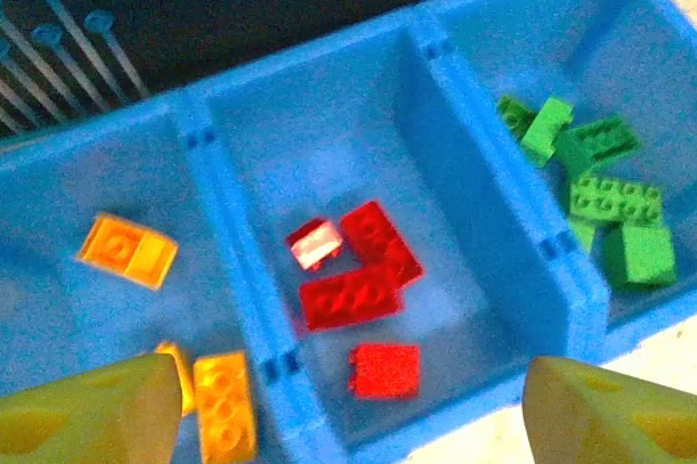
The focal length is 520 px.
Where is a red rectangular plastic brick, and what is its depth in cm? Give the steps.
Pixel: (373, 234)
Endpoints: (355, 210), (406, 285)
Span in the image = √((406 − 355)² + (285 − 210)²) = 91 px
Real span ≈ 6.3 cm
Depth = focal length × real span / span in the image = 520 × 6.3 / 91 = 36.0 cm
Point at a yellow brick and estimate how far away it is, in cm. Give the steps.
Pixel: (225, 406)
Endpoints: (198, 413), (253, 408)
Span in the image = √((253 − 198)² + (413 − 408)²) = 55 px
Real span ≈ 3.4 cm
Depth = focal length × real span / span in the image = 520 × 3.4 / 55 = 32.1 cm
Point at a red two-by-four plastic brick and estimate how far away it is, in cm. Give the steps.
Pixel: (385, 367)
Endpoints: (354, 370), (418, 370)
Span in the image = 418 − 354 = 64 px
Real span ≈ 4.0 cm
Depth = focal length × real span / span in the image = 520 × 4.0 / 64 = 32.5 cm
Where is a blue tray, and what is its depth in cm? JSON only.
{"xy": [375, 111], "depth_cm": 39.6}
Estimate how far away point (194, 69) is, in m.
0.438
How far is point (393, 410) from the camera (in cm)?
33.2
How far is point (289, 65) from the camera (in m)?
0.314
